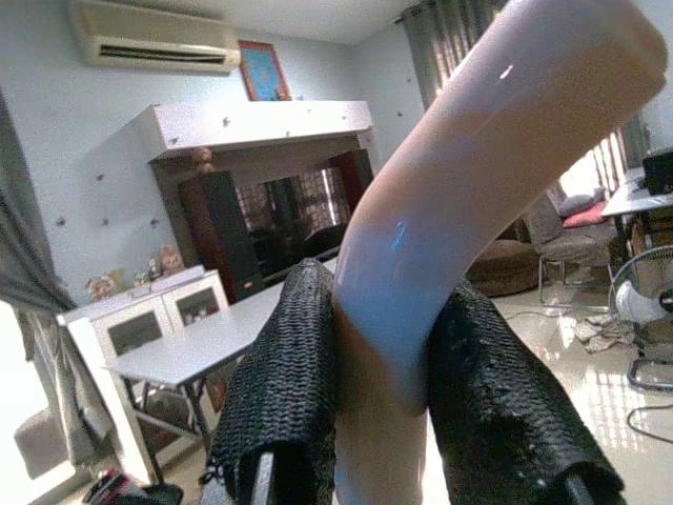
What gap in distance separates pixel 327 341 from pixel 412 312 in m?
0.015

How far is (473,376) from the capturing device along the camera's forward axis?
60 mm

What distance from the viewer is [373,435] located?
8.2cm

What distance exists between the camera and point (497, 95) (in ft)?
0.197

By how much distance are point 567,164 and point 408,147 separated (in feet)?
0.081

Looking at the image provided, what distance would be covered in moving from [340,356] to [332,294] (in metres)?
0.011

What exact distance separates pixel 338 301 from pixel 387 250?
0.014 meters

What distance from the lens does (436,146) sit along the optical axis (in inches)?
2.51

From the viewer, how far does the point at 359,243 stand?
0.233 feet

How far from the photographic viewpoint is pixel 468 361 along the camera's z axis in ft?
0.204

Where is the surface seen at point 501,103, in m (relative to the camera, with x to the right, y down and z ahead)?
(0.024, -0.021, 0.060)

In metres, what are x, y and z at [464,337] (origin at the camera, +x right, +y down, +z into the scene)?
(0.020, 0.014, 0.066)

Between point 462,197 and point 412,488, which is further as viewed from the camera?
point 412,488

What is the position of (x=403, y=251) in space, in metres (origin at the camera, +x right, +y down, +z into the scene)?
(0.011, 0.000, 0.067)

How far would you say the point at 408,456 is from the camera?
0.087m

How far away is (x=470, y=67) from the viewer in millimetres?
63

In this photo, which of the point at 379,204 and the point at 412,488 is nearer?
the point at 379,204

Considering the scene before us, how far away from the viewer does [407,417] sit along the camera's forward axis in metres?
0.080

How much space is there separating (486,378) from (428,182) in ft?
0.096

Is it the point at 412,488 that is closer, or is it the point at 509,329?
the point at 509,329
